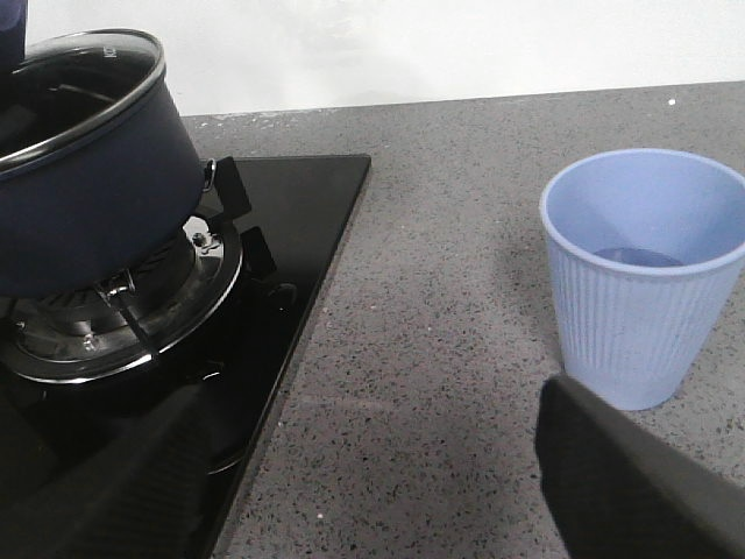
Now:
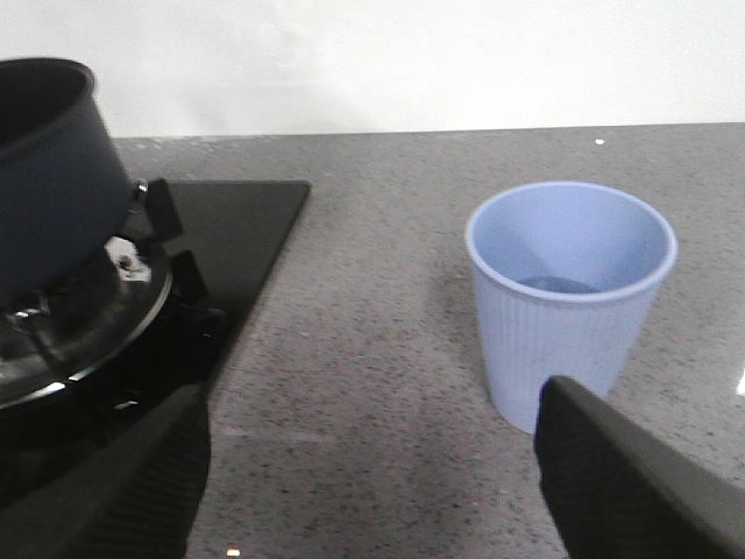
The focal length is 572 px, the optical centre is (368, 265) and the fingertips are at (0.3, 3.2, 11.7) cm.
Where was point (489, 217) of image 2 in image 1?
[562, 188]
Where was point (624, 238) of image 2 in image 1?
[709, 207]
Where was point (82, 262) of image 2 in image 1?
[161, 242]
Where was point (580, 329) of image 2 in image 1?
[661, 302]
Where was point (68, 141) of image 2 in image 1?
[140, 122]
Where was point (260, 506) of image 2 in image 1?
[342, 472]
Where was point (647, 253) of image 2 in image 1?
[734, 224]
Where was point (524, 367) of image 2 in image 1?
[601, 340]
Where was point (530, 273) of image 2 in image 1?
[608, 245]
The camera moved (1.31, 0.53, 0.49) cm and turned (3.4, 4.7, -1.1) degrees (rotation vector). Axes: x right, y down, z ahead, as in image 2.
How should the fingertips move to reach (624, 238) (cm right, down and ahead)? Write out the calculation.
Match in image 1: (709, 207)
Lens distortion: small
With the camera's turn undone = (709, 207) rotated by (-3.4, -4.7, 1.1) degrees = (648, 249)
Shift in x = 648 - 624 = 24 px
Pixels from centre = 648 - 368 = 280 px
Depth = (focal length × move right - pixels from centre × move ahead) / shift = (572 × 1.31 - 280 × 0.49) / 24 = (749.32 - 137.2) / 24 = 612.12 / 24 = 25.5 cm
Right of the camera = (x - centre x) × depth / focal length = (624 - 368) × 25.5 / 572 = 11.4 cm
Down from the camera = (y - centre y) × depth / focal length = (238 - 265) × 25.5 / 572 = -1.2 cm
Offset = (right, down, depth) - fingertips = (11.4, -1.2, 25.5) - (0.3, 3.2, 11.7) = (11.1, -4.4, 13.8) cm
Would closing now pinch that exact spot? no
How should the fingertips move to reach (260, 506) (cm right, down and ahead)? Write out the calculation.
Match in image 1: (342, 472)
Lens distortion: small
With the camera's turn undone = (342, 472) rotated by (-3.4, -4.7, 1.1) degrees = (289, 512)
Shift in x = 289 - 260 = 29 px
Pixels from centre = 289 - 368 = -79 px
Depth = (focal length × move right - pixels from centre × move ahead) / shift = (572 × 1.31 - (-79) × 0.49) / 29 = (749.32 - (-38.71)) / 29 = 788.03 / 29 = 27.2 cm
Right of the camera ≈ -5.1 cm
Down from the camera ≈ 11.3 cm
Offset = (right, down, depth) - fingertips = (-5.1, 11.3, 27.2) - (0.3, 3.2, 11.7) = (-5.4, 8.1, 15.5) cm
Would closing now pinch that exact spot? no
